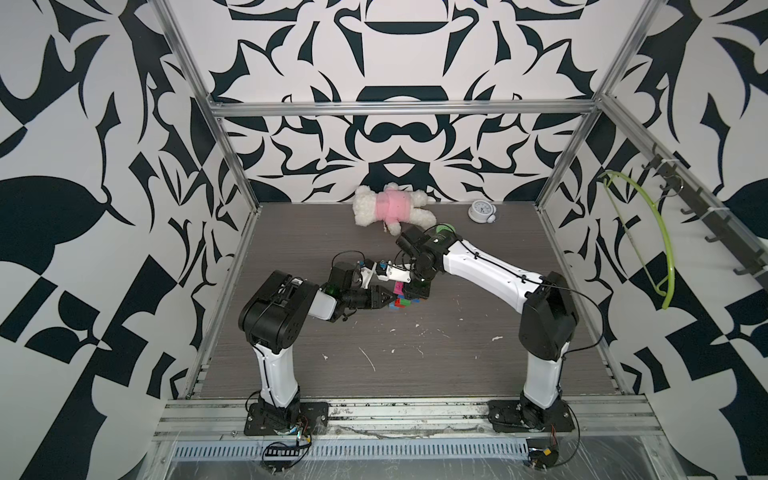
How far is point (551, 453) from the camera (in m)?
0.71
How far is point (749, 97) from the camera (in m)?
0.56
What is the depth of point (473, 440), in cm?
72.8
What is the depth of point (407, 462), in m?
0.70
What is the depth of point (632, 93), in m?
0.82
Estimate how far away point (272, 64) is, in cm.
86.0
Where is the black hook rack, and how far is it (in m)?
(704, 213), 0.607 m
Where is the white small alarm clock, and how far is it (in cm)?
(482, 211), 116.0 cm
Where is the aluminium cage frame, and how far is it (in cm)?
(621, 436), 73.5 cm
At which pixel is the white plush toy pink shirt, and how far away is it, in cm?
(392, 205), 109.8 cm
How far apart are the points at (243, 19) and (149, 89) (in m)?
0.29
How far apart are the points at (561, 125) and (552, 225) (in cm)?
39.1
